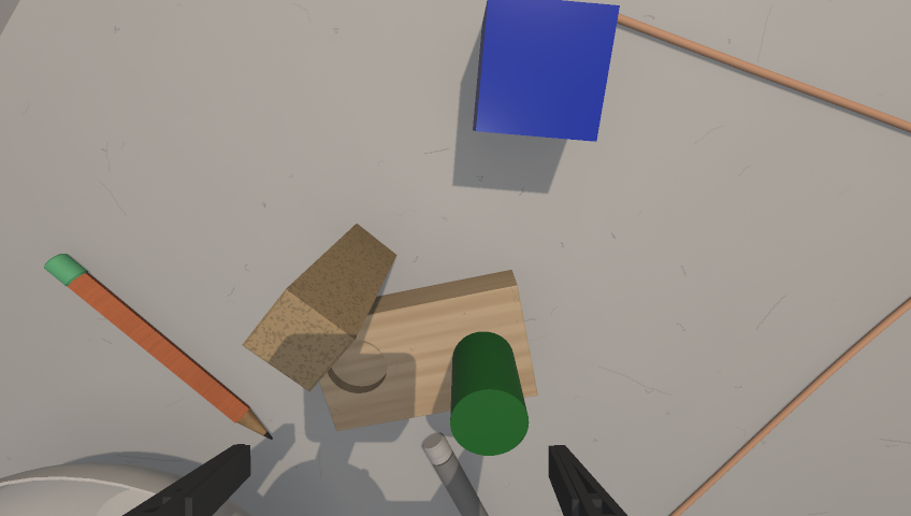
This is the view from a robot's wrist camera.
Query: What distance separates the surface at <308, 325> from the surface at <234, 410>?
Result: 136 millimeters
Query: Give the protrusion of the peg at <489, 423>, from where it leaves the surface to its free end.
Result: 44 millimeters
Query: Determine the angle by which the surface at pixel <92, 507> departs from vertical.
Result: 62°
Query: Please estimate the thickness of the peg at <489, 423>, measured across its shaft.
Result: 28 millimeters
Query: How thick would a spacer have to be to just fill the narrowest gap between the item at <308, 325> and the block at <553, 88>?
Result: 66 millimeters
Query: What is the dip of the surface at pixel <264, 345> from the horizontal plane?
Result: 0°
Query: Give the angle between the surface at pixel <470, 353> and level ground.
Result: 90°
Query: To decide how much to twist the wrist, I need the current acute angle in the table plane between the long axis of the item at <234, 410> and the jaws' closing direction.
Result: 48°
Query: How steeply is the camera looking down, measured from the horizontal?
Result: 73°
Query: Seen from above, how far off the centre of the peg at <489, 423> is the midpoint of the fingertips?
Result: 29 millimeters
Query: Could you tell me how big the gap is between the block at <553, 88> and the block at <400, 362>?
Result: 62 millimeters
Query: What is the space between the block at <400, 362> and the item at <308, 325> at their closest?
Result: 5 millimeters
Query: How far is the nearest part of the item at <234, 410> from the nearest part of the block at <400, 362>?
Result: 44 millimeters
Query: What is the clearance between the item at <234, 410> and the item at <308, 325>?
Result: 89 millimeters
